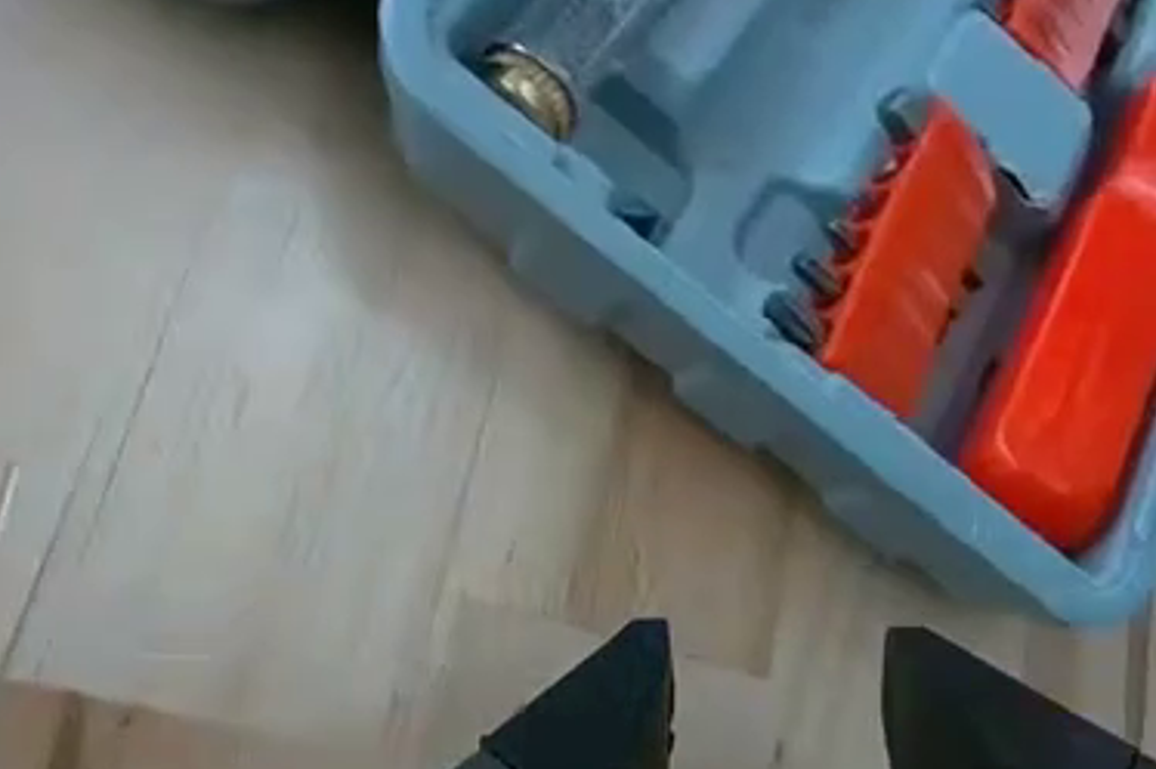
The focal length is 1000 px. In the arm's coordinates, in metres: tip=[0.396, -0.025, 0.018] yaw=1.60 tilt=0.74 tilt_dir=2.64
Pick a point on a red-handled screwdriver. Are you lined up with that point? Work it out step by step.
Red-handled screwdriver: at (1092, 291)
Spot straight below the gripper: (677, 682)
Gap right in the picture ≈ 0.057 m
Gap up in the picture ≈ 0.056 m
Picture right, in the arm's axes = (cos(yaw), sin(yaw)) = (cos(1.60), sin(1.60)) = (-0.029, 1.000)
Picture up, in the arm's axes = (-sin(yaw), cos(yaw)) = (-1.000, -0.029)
Move = gap right · picture right + gap up · picture up = 0.057 · (-0.029, 1.000) + 0.056 · (-1.000, -0.029) = (-0.058, 0.055) m
New position = tip + move = (0.396, -0.025) + (-0.058, 0.055) = (0.338, 0.030) m
Distance to move = √((-0.058)² + 0.055²) = 0.080 m
Lined up (within 0.02 m)? 0.080 ≥ 0.02, so no
